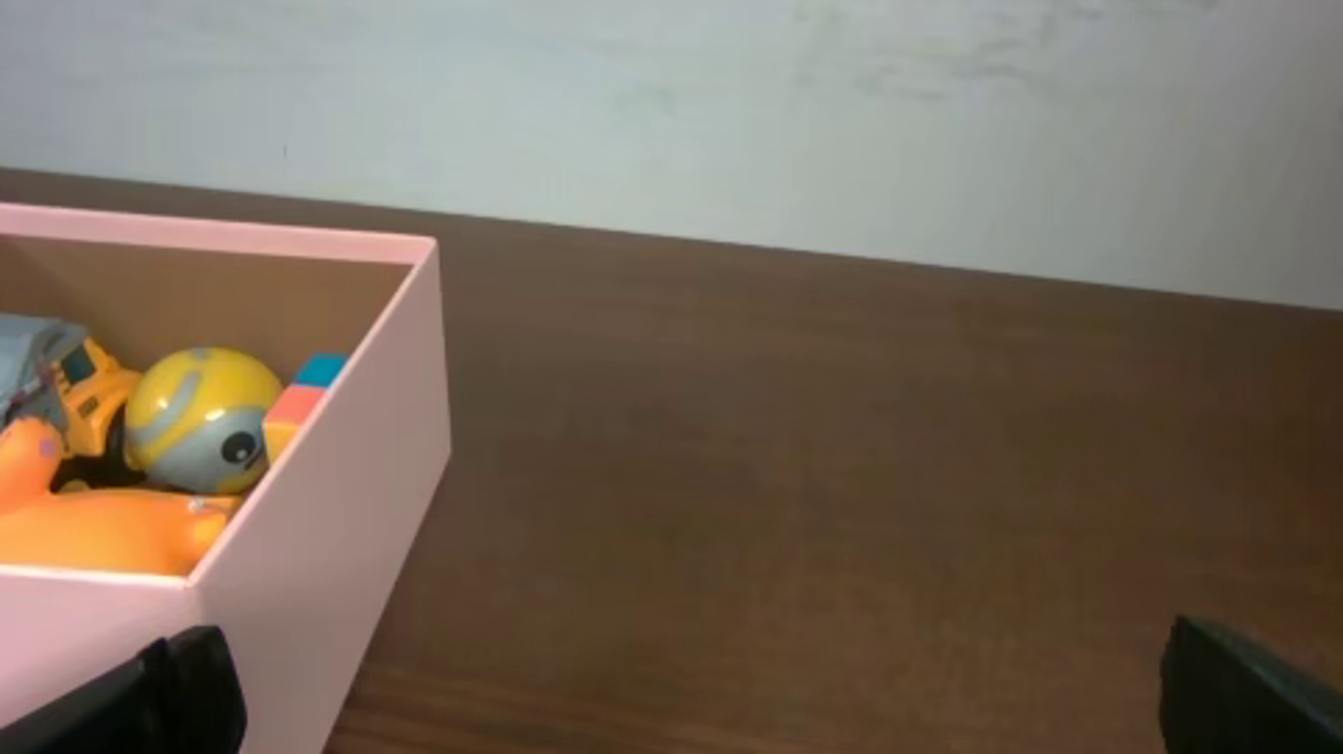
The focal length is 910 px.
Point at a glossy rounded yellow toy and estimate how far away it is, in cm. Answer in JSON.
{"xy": [204, 393], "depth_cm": 33.3}
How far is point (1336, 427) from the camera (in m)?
0.469
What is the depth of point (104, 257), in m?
0.354
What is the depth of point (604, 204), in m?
0.621
